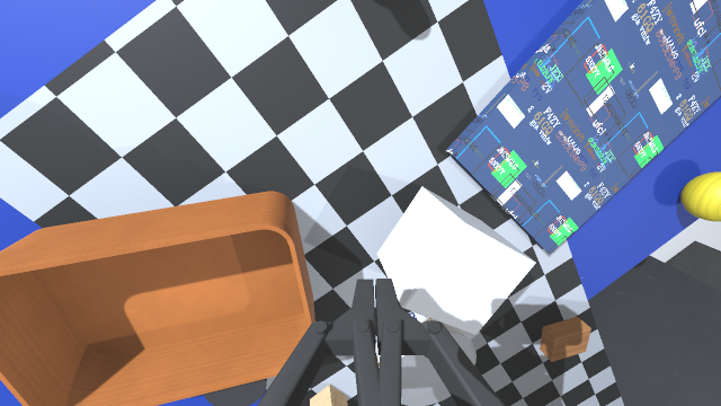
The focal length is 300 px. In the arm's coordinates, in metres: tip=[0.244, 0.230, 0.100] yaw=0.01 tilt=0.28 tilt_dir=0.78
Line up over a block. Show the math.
Block: pixel (451, 264)
Where the gripper would land: (344, 207)
Offset right in the image ≈ 0.052 m
Offset up in the image ≈ -0.014 m
Image right, in the arm's axes = (cos(yaw), sin(yaw)) = (cos(0.01), sin(0.01)) = (1.000, 0.010)
Image up, in the arm's axes = (-sin(yaw), cos(yaw)) = (-0.010, 1.000)
Move = offset right × image right + offset up × image up = 0.052 × (1.000, 0.010) + (-0.014) × (-0.010, 1.000) = (0.052, -0.013) m
New position = tip + move = (0.244, 0.230) + (0.052, -0.013) = (0.296, 0.217) m
Length of the move = √(0.052² + (-0.013)²) = 0.054 m
Lined up already (within 0.02 m)? 0.054 ≥ 0.02, so no
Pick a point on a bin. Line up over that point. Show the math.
Bin: pixel (153, 303)
Where the gripper would land: (344, 207)
Offset right in the image ≈ -0.139 m
Offset up in the image ≈ -0.060 m
Image right, in the arm's axes = (cos(yaw), sin(yaw)) = (cos(0.01), sin(0.01)) = (1.000, 0.010)
Image up, in the arm's axes = (-sin(yaw), cos(yaw)) = (-0.010, 1.000)
Move = offset right × image right + offset up × image up = -0.139 × (1.000, 0.010) + (-0.060) × (-0.010, 1.000) = (-0.138, -0.061) m
New position = tip + move = (0.244, 0.230) + (-0.138, -0.061) = (0.106, 0.169) m
Length of the move = √((-0.138)² + (-0.061)²) = 0.151 m
Lined up already (within 0.02 m)? 0.151 ≥ 0.02, so no
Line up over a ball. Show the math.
Ball: pixel (703, 196)
Where the gripper would land: (344, 207)
Offset right in the image ≈ 0.300 m
Offset up in the image ≈ -0.007 m, ignoring height (the point only appears above the landing spot because of the viewpoint)
Image right, in the arm's axes = (cos(yaw), sin(yaw)) = (cos(0.01), sin(0.01)) = (1.000, 0.010)
Image up, in the arm's axes = (-sin(yaw), cos(yaw)) = (-0.010, 1.000)
Move = offset right × image right + offset up × image up = 0.300 × (1.000, 0.010) + (-0.007) × (-0.010, 1.000) = (0.300, -0.004) m
New position = tip + move = (0.244, 0.230) + (0.300, -0.004) = (0.544, 0.226) m
Length of the move = √(0.300² + (-0.004)²) = 0.300 m
Lined up already (within 0.02 m)? 0.300 ≥ 0.02, so no
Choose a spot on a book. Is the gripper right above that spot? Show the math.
Book: pixel (593, 109)
Where the gripper would land: (344, 207)
Offset right in the image ≈ 0.180 m
Offset up in the image ≈ 0.064 m
Image right, in the arm's axes = (cos(yaw), sin(yaw)) = (cos(0.01), sin(0.01)) = (1.000, 0.010)
Image up, in the arm's axes = (-sin(yaw), cos(yaw)) = (-0.010, 1.000)
Move = offset right × image right + offset up × image up = 0.180 × (1.000, 0.010) + 0.064 × (-0.010, 1.000) = (0.179, 0.066) m
New position = tip + move = (0.244, 0.230) + (0.179, 0.066) = (0.423, 0.296) m
Length of the move = √(0.179² + 0.066²) = 0.191 m
Lined up (within 0.02 m)? 0.191 ≥ 0.02, so no
